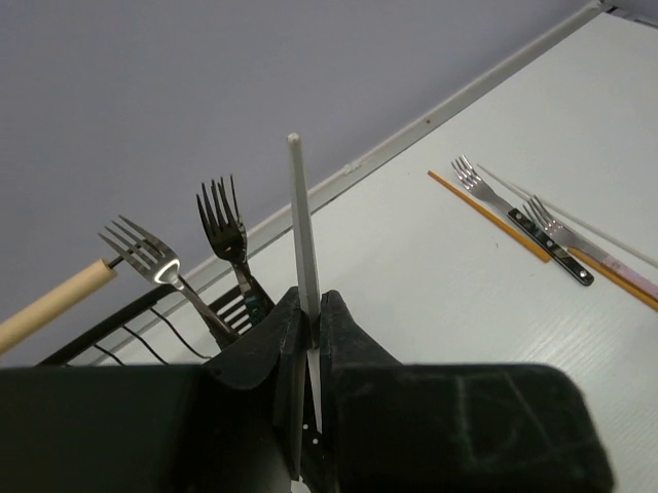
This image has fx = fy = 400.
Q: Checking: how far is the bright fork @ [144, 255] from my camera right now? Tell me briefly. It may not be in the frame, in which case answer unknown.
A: Maybe 272 mm.
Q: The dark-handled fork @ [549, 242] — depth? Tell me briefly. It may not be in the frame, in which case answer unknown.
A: Looks like 440 mm.
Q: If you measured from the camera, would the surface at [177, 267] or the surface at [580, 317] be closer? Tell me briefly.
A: Going with the surface at [177, 267].
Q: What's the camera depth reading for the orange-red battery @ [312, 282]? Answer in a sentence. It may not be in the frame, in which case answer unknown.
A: unknown
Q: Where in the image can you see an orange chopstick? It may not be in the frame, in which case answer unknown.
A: [490, 217]
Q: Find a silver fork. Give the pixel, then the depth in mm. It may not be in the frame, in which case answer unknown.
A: [468, 176], 521 mm
